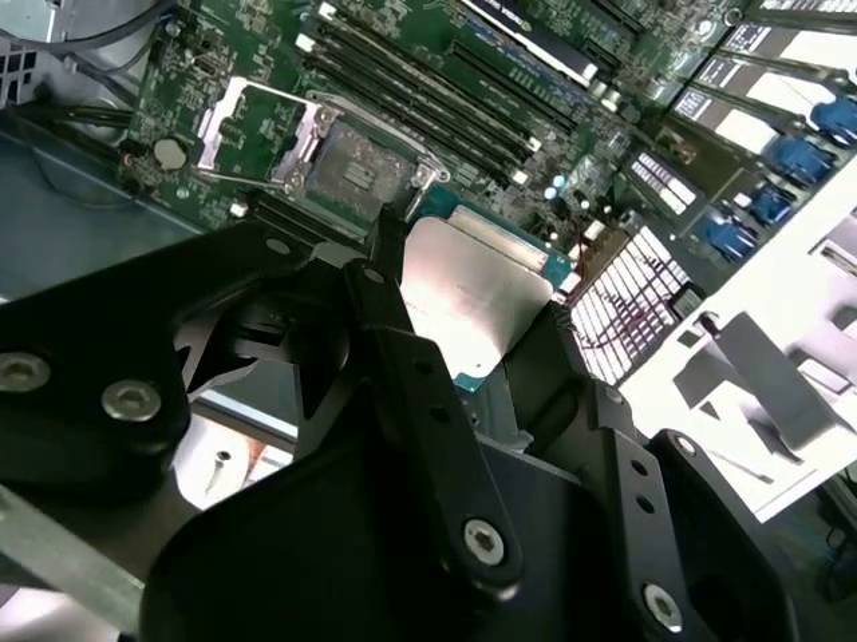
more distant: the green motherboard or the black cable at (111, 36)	The green motherboard
